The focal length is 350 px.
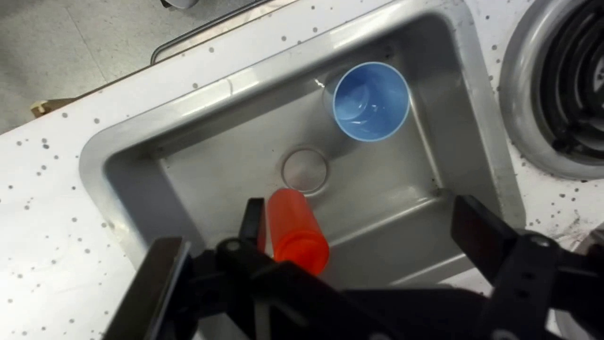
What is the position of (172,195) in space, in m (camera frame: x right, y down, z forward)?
(-0.106, 0.021, 0.284)

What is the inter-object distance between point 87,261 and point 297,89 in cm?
19.2

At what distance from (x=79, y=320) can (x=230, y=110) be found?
183mm

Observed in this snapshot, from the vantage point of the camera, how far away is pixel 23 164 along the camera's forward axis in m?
0.208

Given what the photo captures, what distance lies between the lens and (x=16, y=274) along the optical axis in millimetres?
226

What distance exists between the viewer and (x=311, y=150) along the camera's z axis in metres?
0.290

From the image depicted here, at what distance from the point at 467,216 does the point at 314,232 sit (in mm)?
91

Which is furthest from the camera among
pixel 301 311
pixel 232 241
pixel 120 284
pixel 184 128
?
pixel 184 128

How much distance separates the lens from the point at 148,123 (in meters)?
0.206

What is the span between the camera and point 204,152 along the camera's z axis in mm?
283

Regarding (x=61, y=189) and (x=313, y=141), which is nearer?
(x=61, y=189)

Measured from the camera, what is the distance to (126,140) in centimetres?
20.7

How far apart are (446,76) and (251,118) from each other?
146 millimetres

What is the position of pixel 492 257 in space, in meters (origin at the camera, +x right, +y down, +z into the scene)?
(0.072, 0.033, 0.130)

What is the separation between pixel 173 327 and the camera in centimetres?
8.6

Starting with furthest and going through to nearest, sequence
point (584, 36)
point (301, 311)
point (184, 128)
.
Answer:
point (184, 128) > point (584, 36) > point (301, 311)

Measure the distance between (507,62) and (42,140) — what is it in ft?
0.932

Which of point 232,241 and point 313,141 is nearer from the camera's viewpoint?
point 232,241

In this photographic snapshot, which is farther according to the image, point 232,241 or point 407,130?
point 407,130

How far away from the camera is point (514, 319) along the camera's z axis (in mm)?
74

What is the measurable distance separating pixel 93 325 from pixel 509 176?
29.9cm

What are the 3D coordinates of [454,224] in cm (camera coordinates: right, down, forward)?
(7.1, 2.5, 16.1)

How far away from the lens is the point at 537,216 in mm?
238
